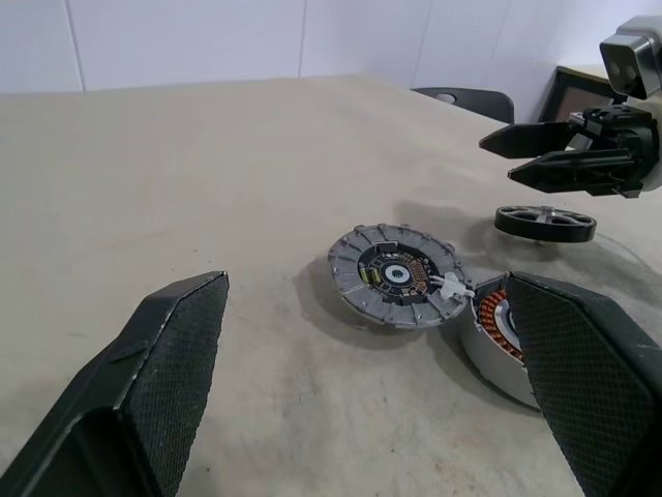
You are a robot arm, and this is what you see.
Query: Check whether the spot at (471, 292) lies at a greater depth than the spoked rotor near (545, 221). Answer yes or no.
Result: No
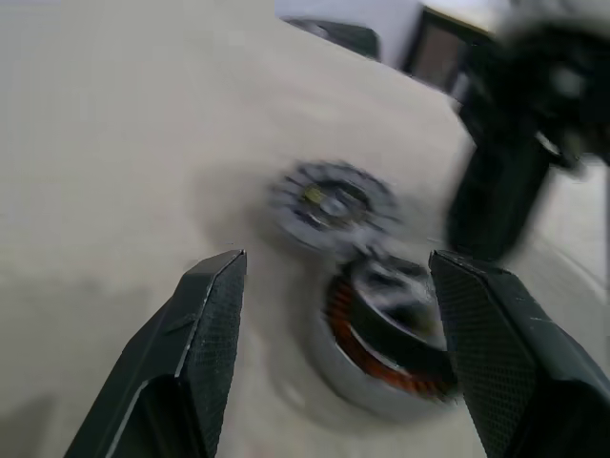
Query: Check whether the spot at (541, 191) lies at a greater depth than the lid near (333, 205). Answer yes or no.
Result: No
